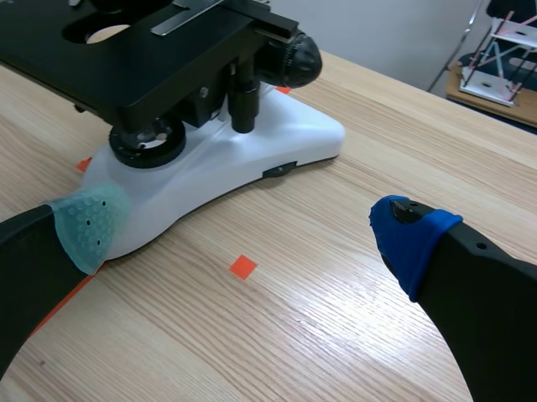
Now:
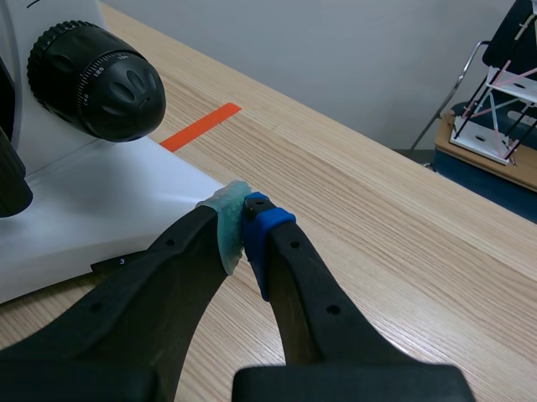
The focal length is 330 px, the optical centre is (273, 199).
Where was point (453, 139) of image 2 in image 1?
[462, 87]
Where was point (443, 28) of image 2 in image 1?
out of view
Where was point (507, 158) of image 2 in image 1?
[511, 100]
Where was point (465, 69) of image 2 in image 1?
[470, 23]
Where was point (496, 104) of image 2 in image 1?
[500, 52]
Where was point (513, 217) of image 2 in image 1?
[521, 132]
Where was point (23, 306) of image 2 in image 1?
[222, 202]
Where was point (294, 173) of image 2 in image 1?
[364, 113]
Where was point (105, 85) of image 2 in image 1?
[300, 53]
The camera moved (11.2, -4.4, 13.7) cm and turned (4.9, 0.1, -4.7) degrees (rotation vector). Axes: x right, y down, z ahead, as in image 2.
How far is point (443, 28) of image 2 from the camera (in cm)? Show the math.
Match in image 1: out of view, so can't triangulate
Depth by eye ~ 99.6 cm
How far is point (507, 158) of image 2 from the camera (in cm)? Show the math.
Match in image 1: (511, 100)
Lens distortion: small
Without the rotation = (511, 100) rotated by (-4.9, -0.1, 4.7) degrees = (512, 149)
Shift in y = 149 - 158 = -9 px, too small to triangulate
Depth by eye ~ 84.0 cm
